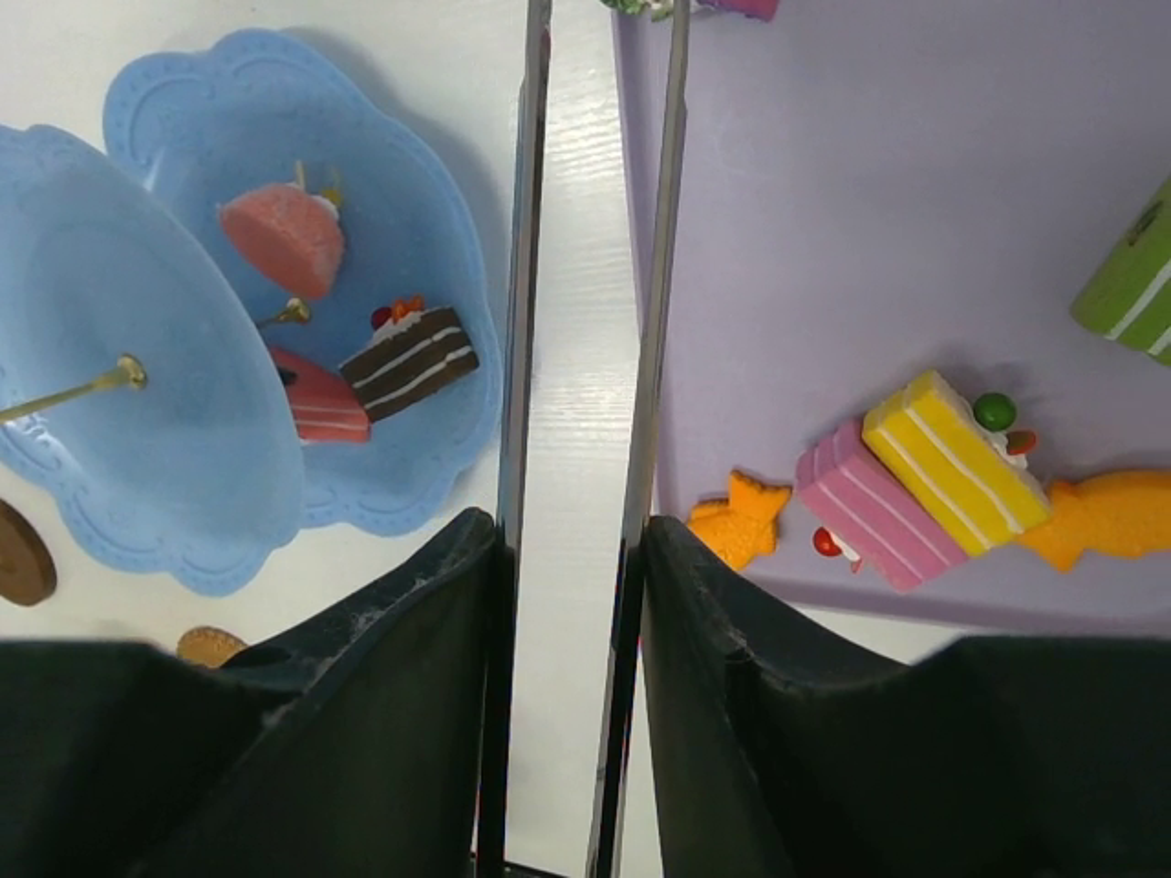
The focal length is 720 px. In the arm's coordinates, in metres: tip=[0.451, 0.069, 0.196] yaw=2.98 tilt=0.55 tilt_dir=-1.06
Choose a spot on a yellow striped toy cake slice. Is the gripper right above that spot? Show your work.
Yellow striped toy cake slice: at (924, 434)
Spot straight below the gripper: (727, 308)
Error right in the image ≈ 0.081 m
Error up in the image ≈ -0.030 m
Image right, in the arm's axes = (cos(yaw), sin(yaw)) = (cos(2.98), sin(2.98)) = (-0.987, 0.161)
Image up, in the arm's axes = (-sin(yaw), cos(yaw)) = (-0.161, -0.987)
Move = error right × image right + error up × image up = 0.081 × (-0.987, 0.161) + (-0.030) × (-0.161, -0.987) = (-0.075, 0.043) m
Target = tip + move = (0.451, 0.069) + (-0.075, 0.043) = (0.376, 0.112) m
Distance to move = √((-0.075)² + 0.043²) = 0.086 m
Lined up (within 0.02 m)? 0.086 ≥ 0.02, so no
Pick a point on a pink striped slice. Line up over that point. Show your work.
Pink striped slice: at (848, 489)
Spot straight below the gripper: (727, 308)
Error right in the image ≈ 0.058 m
Error up in the image ≈ -0.056 m
Image right, in the arm's axes = (cos(yaw), sin(yaw)) = (cos(2.98), sin(2.98)) = (-0.987, 0.161)
Image up, in the arm's axes = (-sin(yaw), cos(yaw)) = (-0.161, -0.987)
Move = error right × image right + error up × image up = 0.058 × (-0.987, 0.161) + (-0.056) × (-0.161, -0.987) = (-0.048, 0.065) m
Target = tip + move = (0.451, 0.069) + (-0.048, 0.065) = (0.403, 0.134) m
Distance to move = √((-0.048)² + 0.065²) = 0.081 m
Lined up already (within 0.02 m)? 0.081 ≥ 0.02, so no
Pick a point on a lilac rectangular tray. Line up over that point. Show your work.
Lilac rectangular tray: at (912, 172)
Spot straight below the gripper: (727, 308)
Error right in the image ≈ 0.061 m
Error up in the image ≈ 0.057 m
Image right, in the arm's axes = (cos(yaw), sin(yaw)) = (cos(2.98), sin(2.98)) = (-0.987, 0.161)
Image up, in the arm's axes = (-sin(yaw), cos(yaw)) = (-0.161, -0.987)
Move = error right × image right + error up × image up = 0.061 × (-0.987, 0.161) + 0.057 × (-0.161, -0.987) = (-0.069, -0.046) m
Target = tip + move = (0.451, 0.069) + (-0.069, -0.046) = (0.382, 0.023) m
Distance to move = √((-0.069)² + (-0.046)²) = 0.083 m
Lined up already (within 0.02 m)? 0.083 ≥ 0.02, so no
